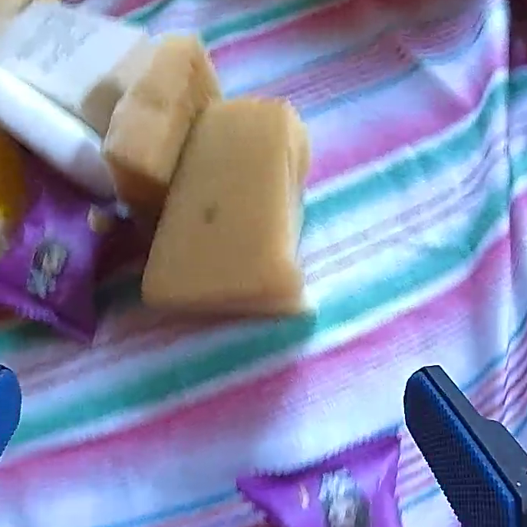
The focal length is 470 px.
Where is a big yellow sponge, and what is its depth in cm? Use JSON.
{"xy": [228, 214], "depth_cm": 15.8}
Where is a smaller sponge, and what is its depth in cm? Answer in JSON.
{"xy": [158, 123], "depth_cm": 16.6}
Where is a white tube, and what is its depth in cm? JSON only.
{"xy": [30, 115], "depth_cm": 18.5}
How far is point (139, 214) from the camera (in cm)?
20.5
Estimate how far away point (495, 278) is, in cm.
16.4
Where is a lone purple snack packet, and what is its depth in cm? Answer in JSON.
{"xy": [337, 522], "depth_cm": 12.3}
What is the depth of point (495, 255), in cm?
16.7
